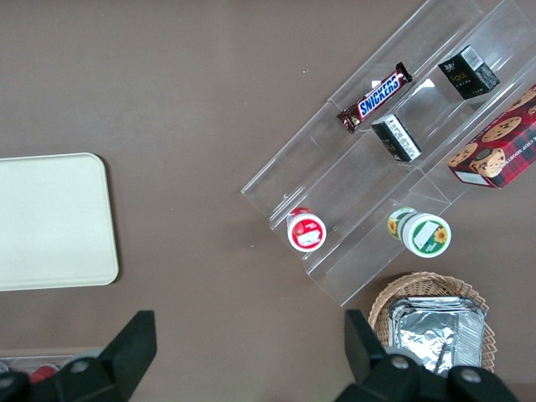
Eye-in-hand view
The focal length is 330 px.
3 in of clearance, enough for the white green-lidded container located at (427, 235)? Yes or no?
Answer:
Yes
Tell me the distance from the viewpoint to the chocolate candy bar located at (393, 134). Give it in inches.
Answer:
Roughly 16.8 in
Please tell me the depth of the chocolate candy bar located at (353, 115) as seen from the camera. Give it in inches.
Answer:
Roughly 20.1 in
